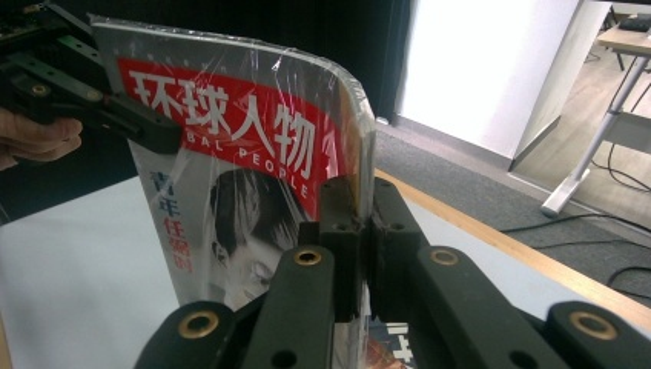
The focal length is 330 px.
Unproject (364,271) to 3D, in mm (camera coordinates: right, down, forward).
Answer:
(11, 22, 86)

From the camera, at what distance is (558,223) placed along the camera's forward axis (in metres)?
1.441

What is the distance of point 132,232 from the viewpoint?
474 mm

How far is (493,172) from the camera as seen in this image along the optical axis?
1.727 meters

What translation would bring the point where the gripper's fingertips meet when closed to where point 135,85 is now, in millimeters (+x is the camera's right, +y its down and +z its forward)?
(-114, -64, 72)

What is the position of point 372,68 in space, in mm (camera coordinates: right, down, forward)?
(230, -554, 1582)

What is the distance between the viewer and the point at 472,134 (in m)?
1.793

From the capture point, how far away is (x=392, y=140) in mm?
1989

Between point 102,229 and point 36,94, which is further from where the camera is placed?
point 102,229

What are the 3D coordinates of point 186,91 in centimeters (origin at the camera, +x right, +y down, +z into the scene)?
(-7.2, -4.9, 17.3)

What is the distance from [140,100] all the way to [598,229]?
179.1 centimetres

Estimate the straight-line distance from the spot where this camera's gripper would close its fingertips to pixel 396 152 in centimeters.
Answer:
182.6

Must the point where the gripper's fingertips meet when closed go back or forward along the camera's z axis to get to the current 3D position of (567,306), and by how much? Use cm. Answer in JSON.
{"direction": "back", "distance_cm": 5.4}

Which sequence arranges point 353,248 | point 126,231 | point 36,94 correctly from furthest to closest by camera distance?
point 126,231 → point 36,94 → point 353,248

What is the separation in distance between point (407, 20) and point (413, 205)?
1506mm

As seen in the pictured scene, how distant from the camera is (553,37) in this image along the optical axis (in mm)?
1367

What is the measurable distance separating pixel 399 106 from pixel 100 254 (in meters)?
1.848

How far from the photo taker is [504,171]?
1.734 metres

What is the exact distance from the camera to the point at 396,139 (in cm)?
201.4

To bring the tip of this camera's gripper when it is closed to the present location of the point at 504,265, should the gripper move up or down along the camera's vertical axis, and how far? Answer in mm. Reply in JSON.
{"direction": "down", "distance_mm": 97}

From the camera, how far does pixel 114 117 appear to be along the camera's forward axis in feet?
0.607

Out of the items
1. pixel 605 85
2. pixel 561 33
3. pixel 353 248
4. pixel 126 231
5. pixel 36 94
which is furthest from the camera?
pixel 605 85

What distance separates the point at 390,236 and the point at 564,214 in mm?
1765

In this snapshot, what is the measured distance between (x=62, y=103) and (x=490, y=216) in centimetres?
157.7

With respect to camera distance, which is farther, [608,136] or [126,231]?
[608,136]

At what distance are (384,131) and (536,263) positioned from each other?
168.8 centimetres

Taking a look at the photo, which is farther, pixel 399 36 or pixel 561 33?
pixel 399 36
